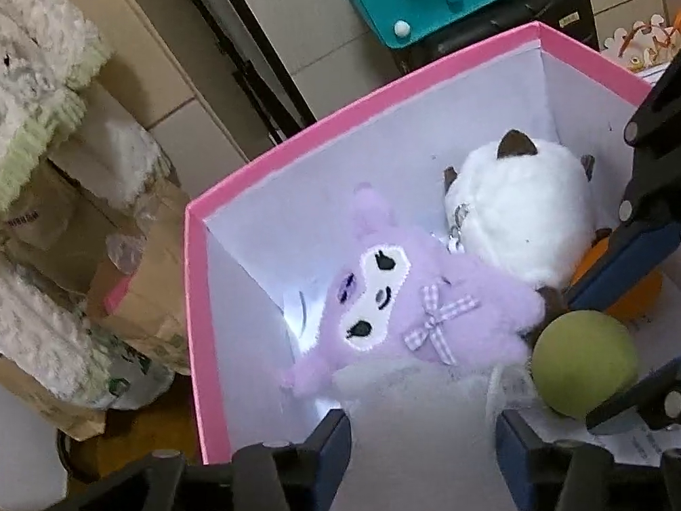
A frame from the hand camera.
vertically in the picture, does the white round plush go down or up to reach the green ball near [583, 357]?
1. down
2. up
1
In the wrist camera image, does the green ball near [583, 357] need to be moved right or left to be at the pink box near [267, 232]?
1. right
2. left
2
Hey, the place where the orange ball near [640, 305] is: how would the pink box near [267, 232] have to move to get there, in the camera's left/right, up/down and forward/back?
1. right: 18.3 centimetres / up: 3.9 centimetres / back: 3.7 centimetres
2. right: 18.3 centimetres / down: 3.9 centimetres / back: 3.7 centimetres
3. left: 18.3 centimetres / up: 3.9 centimetres / back: 3.7 centimetres
4. left: 18.3 centimetres / down: 3.9 centimetres / back: 3.7 centimetres
2
The white round plush wider than 3 centimetres?
1. No
2. Yes
2
Which way, left or right, should the pink box near [267, 232] be dragged across the image to reach the white round plush?
1. left
2. right
2
Can you tell whether the green ball near [583, 357] is farther from the camera or closer to it than the pink box near [267, 232]?
1. closer
2. farther
1
